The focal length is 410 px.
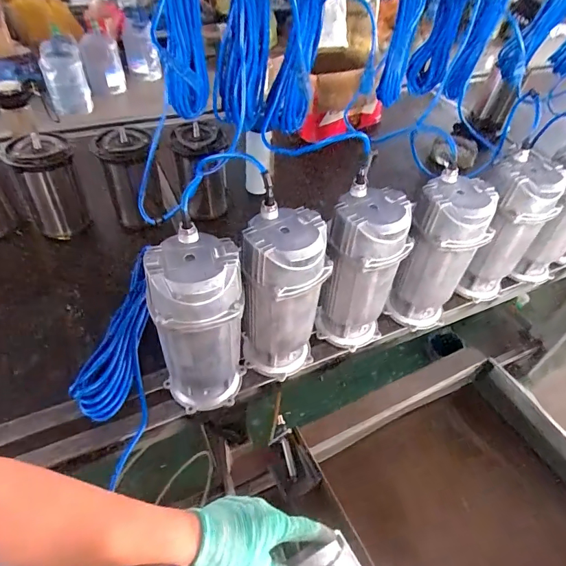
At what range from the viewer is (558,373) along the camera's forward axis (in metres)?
1.879

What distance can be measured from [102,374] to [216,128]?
1.925ft

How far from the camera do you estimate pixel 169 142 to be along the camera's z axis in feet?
3.321

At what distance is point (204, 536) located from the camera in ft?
1.384

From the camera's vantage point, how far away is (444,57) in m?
0.944

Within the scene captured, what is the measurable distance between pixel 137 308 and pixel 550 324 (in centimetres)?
161.1

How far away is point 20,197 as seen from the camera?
0.934 metres

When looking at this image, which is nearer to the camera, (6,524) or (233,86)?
(6,524)

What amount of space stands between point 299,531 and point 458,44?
1.001 metres

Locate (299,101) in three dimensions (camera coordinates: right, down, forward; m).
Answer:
(0.034, -0.365, 0.833)

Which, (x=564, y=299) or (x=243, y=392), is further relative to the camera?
(x=564, y=299)

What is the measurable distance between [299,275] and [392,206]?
19.6 centimetres

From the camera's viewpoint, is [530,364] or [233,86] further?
[530,364]

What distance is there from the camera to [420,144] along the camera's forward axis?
1334mm

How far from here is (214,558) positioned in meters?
0.413

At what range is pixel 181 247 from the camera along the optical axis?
561 mm

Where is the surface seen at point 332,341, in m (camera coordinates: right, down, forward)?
(0.097, 0.116, 0.822)

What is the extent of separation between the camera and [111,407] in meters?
0.692

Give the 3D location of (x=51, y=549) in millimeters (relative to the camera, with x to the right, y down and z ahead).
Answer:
(-203, 234, 364)

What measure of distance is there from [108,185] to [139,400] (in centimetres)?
55.6

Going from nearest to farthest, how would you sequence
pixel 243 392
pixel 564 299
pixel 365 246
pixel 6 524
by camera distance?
pixel 6 524, pixel 365 246, pixel 243 392, pixel 564 299

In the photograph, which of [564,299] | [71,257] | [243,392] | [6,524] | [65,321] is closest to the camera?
[6,524]

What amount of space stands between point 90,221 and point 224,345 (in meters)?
0.592
